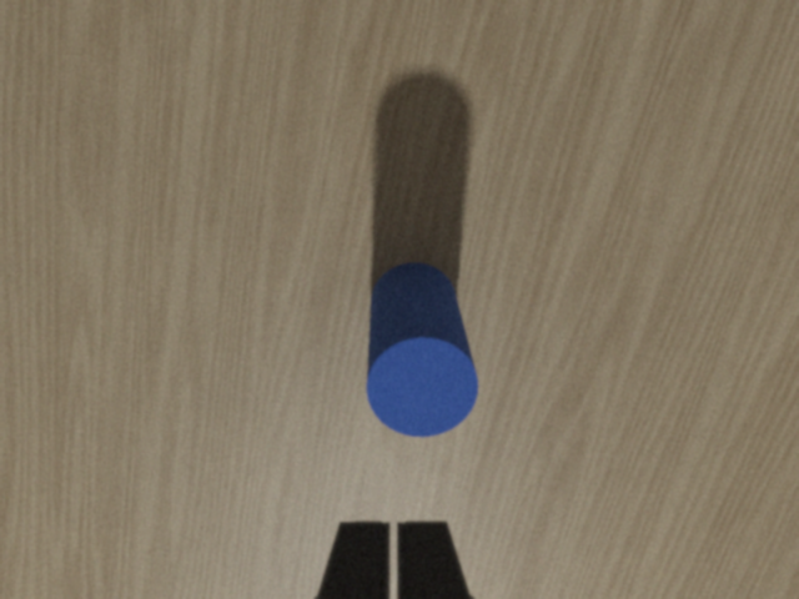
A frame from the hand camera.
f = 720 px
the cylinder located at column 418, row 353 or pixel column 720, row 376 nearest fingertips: the cylinder located at column 418, row 353
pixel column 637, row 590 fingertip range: 17 cm
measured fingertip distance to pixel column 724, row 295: 14 cm
